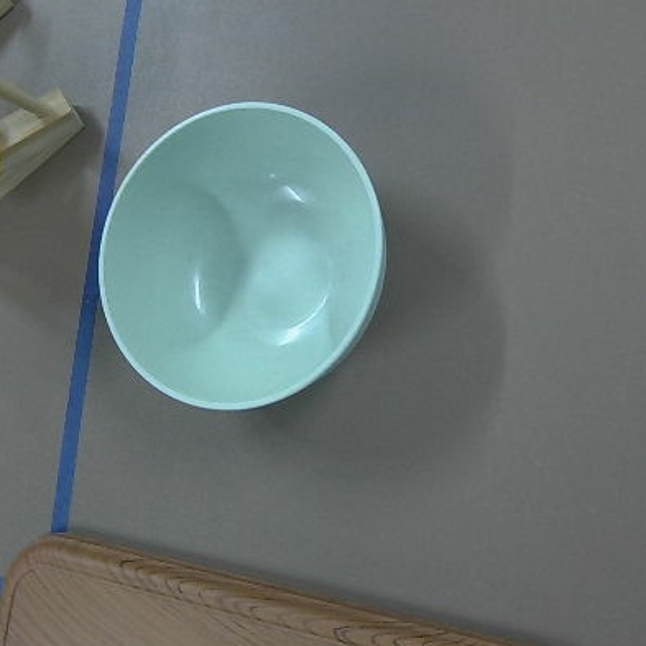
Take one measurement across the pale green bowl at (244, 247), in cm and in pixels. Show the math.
Actual size ≈ 13.4 cm
Edges: (241, 104), (241, 408)
Apparent size = 408 - 104 = 304 px
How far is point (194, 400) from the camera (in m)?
0.324
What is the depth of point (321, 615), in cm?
34.1
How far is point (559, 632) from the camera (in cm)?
32.1
